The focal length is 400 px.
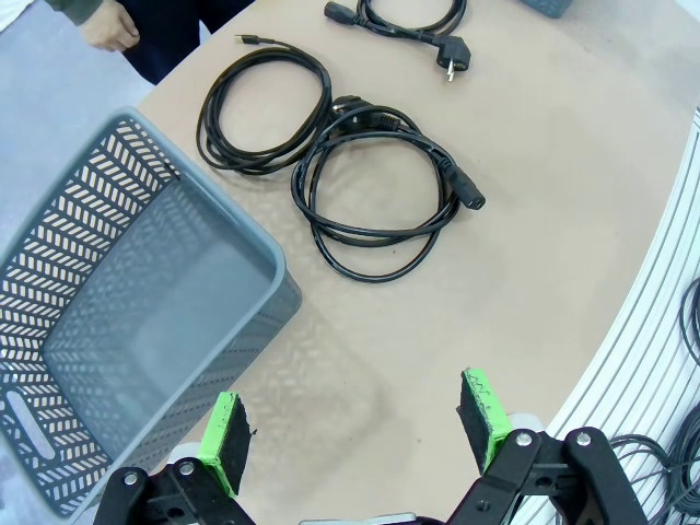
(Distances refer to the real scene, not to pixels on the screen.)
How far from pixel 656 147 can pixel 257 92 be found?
0.50m

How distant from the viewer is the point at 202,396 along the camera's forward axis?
11.28 inches

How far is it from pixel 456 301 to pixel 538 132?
0.21 m

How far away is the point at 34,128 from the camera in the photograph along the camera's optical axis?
52.69 inches

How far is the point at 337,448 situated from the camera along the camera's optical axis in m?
0.33

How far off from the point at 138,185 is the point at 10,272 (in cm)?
16.2

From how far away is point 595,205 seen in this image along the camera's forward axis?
36.5 cm

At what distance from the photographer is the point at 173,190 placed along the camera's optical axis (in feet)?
1.28

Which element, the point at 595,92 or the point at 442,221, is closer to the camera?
the point at 442,221

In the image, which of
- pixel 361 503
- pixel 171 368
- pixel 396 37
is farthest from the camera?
pixel 396 37

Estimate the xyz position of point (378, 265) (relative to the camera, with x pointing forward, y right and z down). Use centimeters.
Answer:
(36.6, 2.7, -0.2)

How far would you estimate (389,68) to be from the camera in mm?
410

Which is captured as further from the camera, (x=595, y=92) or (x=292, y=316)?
(x=595, y=92)

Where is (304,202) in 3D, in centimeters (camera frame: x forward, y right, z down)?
(36.2, -4.2, -6.0)

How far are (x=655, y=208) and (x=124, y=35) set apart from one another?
87.9 cm

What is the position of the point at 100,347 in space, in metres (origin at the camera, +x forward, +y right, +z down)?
(0.362, -0.269, 0.085)

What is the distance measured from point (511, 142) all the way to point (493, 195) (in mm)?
68

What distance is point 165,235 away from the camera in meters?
0.38

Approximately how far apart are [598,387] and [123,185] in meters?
0.63

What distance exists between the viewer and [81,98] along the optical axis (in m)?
1.35

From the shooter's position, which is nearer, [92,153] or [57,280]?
[92,153]

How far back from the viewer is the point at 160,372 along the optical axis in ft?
1.16

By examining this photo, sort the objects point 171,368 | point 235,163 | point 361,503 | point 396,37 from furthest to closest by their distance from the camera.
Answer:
point 396,37, point 235,163, point 171,368, point 361,503
